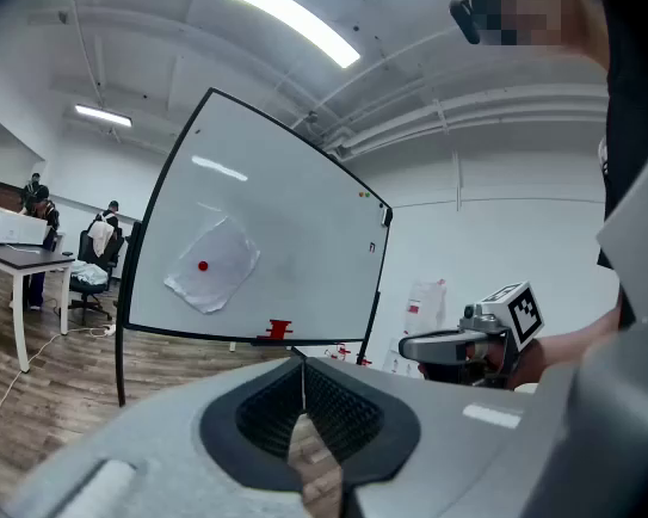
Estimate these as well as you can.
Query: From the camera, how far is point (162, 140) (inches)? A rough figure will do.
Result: 97 in
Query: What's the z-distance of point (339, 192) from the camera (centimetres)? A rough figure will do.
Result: 90 cm
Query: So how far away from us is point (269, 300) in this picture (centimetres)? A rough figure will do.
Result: 67 cm
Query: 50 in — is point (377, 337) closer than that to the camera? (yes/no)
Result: no
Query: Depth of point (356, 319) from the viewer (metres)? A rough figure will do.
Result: 1.03 m
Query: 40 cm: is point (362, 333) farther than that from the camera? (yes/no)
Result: yes
